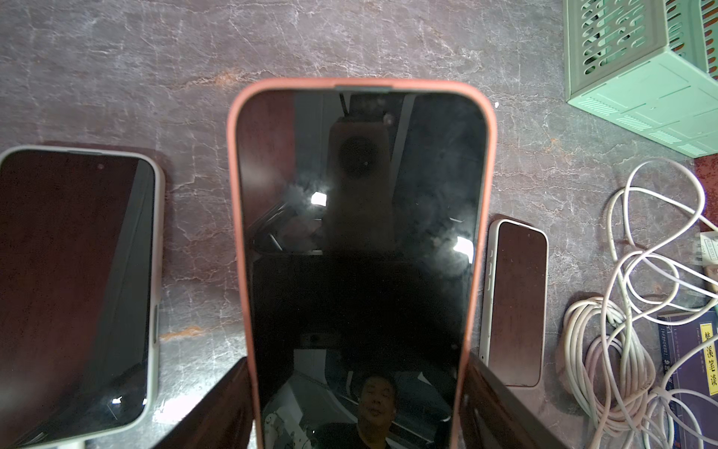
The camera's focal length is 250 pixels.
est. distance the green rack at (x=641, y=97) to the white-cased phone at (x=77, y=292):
56.4 centimetres
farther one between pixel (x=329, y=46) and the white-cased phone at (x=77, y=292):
Pixel (x=329, y=46)
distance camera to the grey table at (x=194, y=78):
18.3 centimetres
